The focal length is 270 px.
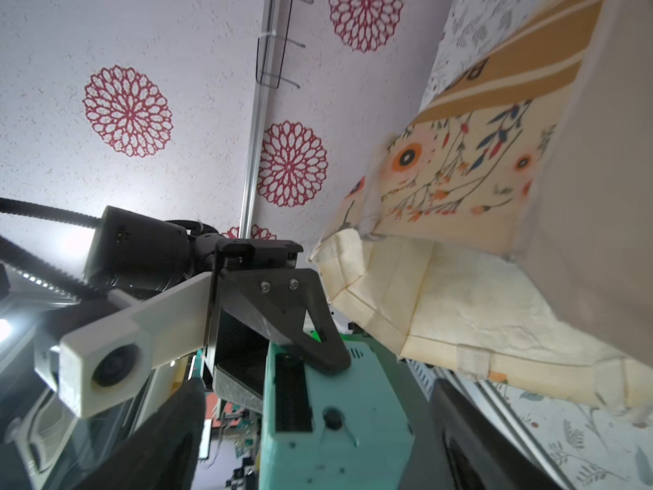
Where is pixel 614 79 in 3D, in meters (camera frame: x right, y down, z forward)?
(0.165, -0.089, 0.160)

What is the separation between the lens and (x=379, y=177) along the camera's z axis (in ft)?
0.794

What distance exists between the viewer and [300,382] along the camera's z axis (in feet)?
0.379

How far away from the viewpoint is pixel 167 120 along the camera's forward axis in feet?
1.970

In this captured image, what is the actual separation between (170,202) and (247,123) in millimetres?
270

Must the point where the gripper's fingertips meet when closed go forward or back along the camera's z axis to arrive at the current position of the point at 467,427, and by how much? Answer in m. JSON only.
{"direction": "back", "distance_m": 0.021}

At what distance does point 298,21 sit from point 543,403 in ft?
2.426

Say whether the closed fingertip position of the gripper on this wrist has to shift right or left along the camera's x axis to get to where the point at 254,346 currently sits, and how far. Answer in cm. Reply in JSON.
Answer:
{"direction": "left", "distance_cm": 4.5}

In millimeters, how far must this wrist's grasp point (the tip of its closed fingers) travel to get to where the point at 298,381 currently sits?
22

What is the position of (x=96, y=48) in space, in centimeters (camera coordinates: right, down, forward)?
(-45.3, -36.1, 51.6)

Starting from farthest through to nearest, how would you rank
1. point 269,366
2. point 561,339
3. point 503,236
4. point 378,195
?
1. point 561,339
2. point 378,195
3. point 503,236
4. point 269,366

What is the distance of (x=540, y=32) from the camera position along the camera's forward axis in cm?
21.4

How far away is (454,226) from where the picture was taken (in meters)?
0.164

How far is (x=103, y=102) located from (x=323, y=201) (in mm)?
536

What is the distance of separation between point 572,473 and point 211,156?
0.779 metres

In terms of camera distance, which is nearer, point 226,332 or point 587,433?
point 226,332

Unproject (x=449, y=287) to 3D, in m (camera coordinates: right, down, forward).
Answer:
(0.188, 0.060, 0.427)

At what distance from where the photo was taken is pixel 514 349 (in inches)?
13.28

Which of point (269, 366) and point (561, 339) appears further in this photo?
point (561, 339)

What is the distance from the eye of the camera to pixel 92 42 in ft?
1.676

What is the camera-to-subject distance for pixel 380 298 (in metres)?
0.422

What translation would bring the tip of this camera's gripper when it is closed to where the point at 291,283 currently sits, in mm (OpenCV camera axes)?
(-19, -27, 72)

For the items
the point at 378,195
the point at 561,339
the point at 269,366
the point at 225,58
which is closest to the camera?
the point at 269,366

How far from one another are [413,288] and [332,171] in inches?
15.79

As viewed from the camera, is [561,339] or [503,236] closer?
[503,236]

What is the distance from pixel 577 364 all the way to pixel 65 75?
0.909m

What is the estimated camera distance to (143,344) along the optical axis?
12.9cm
